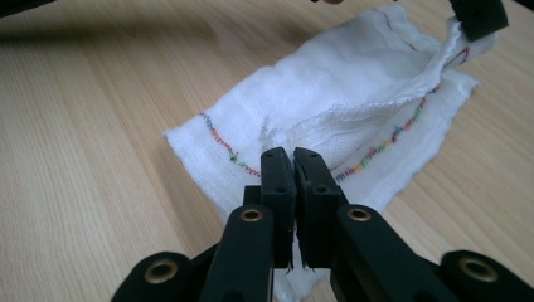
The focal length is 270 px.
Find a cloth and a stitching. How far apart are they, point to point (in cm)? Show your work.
Cloth: at (325, 92), depth: about 21.0 cm
Stitching: at (232, 154), depth: about 17.6 cm
Offset in the image plane: about 8.2 cm
Depth offset = 21.0 - 17.6 = 3.4 cm
Total distance = sqrt(offset in the image plane^2 + depth offset^2) = sqrt(8.2^2 + 3.4^2) = 8.9 cm
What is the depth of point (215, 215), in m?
0.162
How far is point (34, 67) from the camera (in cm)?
20.5
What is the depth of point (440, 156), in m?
0.208
